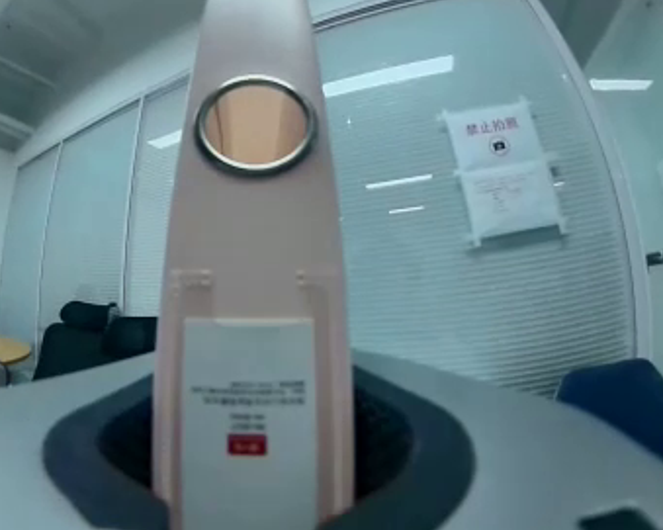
From where the picture was taken, the surface at (135, 255) is about one hundred fifty-seven centimetres away.
As far as I can tell, the surface at (368, 308) is one hundred twenty-four centimetres from the camera.
The depth of the surface at (173, 59) is one hundred sixty-five centimetres.
